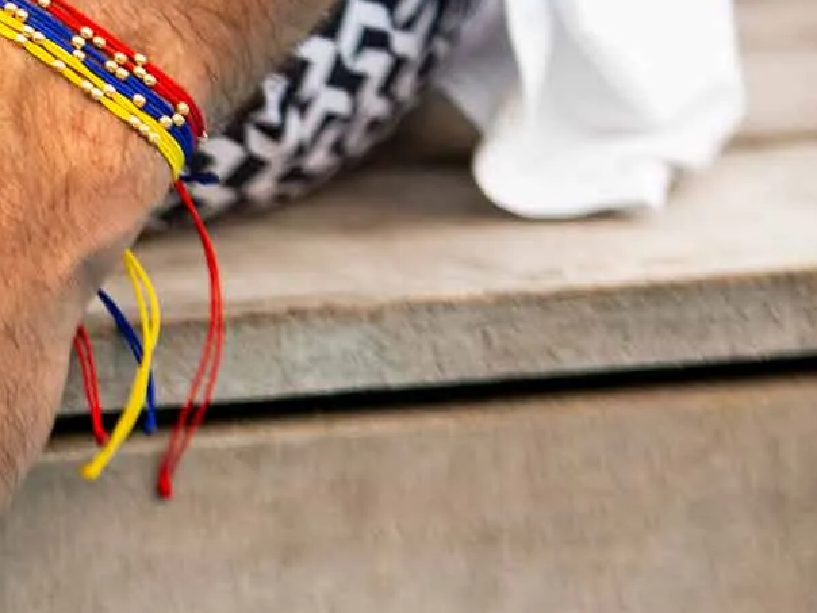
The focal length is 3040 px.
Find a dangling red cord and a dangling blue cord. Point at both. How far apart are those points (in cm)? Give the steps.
Dangling red cord: pixel (207, 357), depth ~ 51.8 cm
Dangling blue cord: pixel (135, 353), depth ~ 51.2 cm
Gap across the image ~ 1.2 cm
Depth gap = 51.8 - 51.2 = 0.6 cm
Straight-line distance = sqrt(gap across the image**2 + depth gap**2) = sqrt(1.2**2 + 0.6**2) = 1.3 cm
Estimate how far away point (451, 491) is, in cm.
53.8
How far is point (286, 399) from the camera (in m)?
0.533
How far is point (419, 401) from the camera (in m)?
0.541
